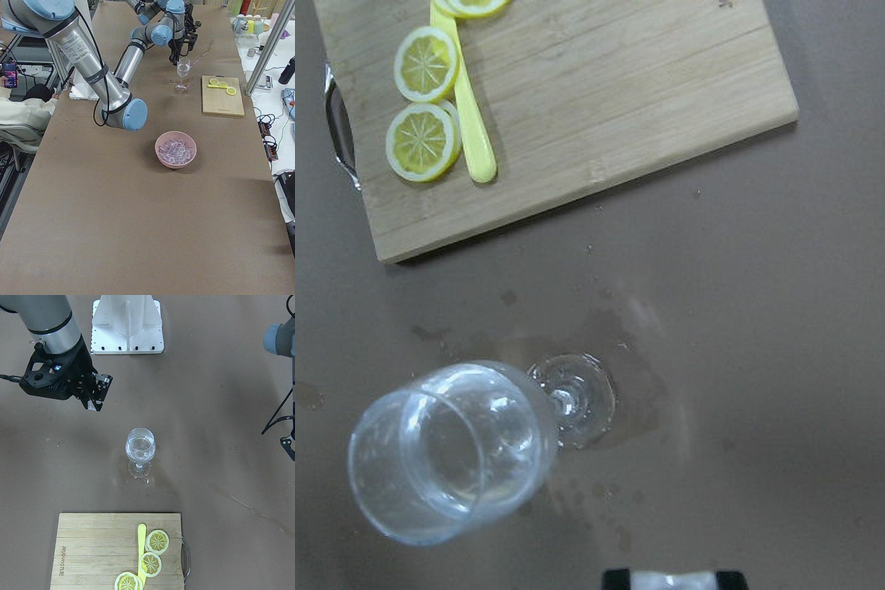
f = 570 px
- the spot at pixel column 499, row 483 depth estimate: 24.5 cm
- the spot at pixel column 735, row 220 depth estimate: 39.3 cm
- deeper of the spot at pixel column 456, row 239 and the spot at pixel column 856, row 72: the spot at pixel column 456, row 239
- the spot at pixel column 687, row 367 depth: 39.9 cm
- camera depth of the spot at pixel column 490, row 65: 43.1 cm
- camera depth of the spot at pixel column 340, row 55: 46.8 cm
